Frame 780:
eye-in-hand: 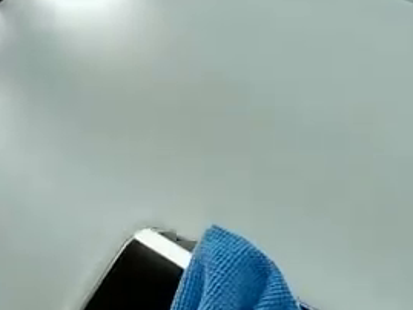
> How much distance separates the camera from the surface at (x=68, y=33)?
321 millimeters
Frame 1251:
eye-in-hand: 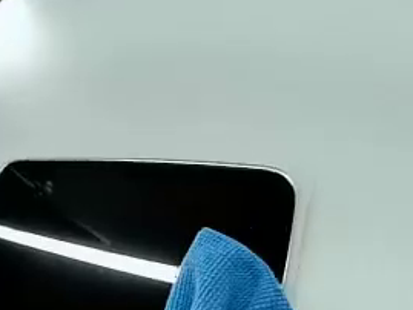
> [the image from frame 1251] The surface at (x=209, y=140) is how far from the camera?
190 millimeters
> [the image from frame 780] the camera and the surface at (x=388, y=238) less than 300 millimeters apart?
Yes
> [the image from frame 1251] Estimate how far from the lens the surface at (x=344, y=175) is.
156 millimeters
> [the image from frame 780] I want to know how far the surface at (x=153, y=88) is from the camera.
232 millimeters
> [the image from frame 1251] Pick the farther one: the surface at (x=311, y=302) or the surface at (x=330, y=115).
The surface at (x=330, y=115)
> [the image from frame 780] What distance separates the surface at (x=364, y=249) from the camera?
140 millimeters
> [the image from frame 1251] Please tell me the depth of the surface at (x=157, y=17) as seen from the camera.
307 millimeters
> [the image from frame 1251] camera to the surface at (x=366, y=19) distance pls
233 millimeters
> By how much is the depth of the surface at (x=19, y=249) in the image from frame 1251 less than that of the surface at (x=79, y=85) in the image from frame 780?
75 millimeters
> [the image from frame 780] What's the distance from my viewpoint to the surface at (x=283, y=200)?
163 millimeters
